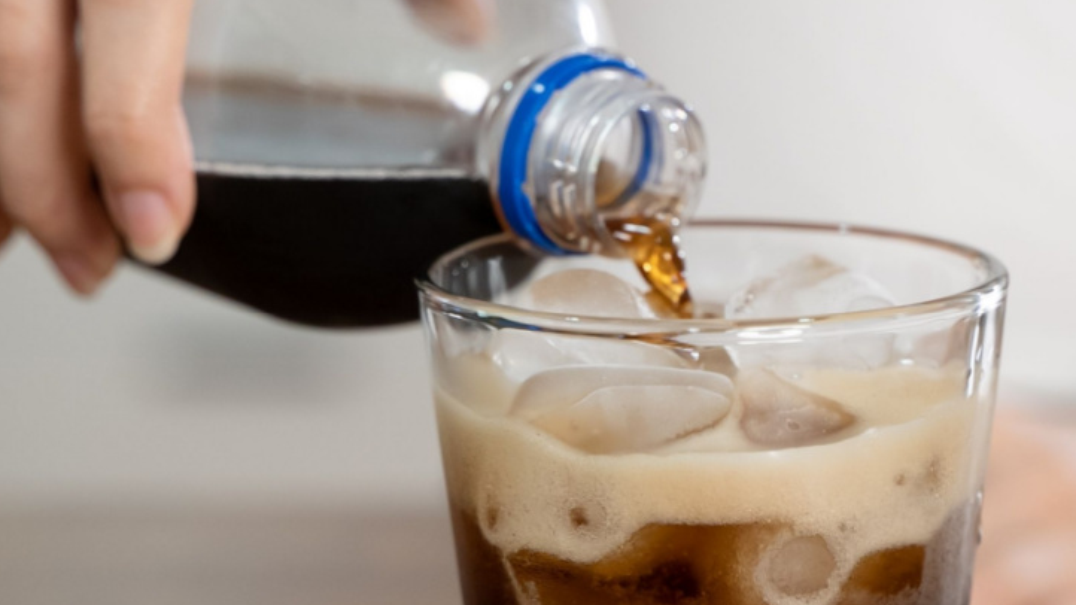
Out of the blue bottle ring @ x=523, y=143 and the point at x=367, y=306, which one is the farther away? the point at x=367, y=306
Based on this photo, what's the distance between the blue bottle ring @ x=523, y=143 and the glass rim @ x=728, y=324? 0.07 meters
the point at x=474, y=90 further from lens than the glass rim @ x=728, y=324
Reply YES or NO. YES
